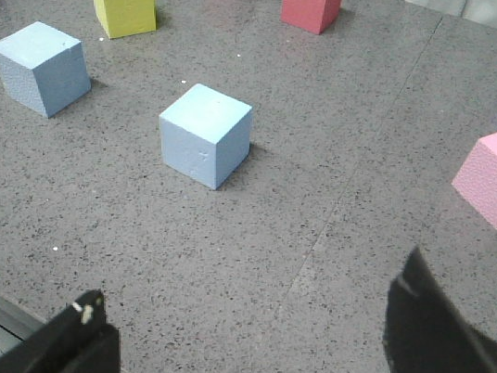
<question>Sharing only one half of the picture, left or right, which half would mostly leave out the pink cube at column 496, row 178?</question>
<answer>left</answer>
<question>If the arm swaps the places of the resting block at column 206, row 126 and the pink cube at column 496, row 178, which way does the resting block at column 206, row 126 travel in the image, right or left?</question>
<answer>right</answer>
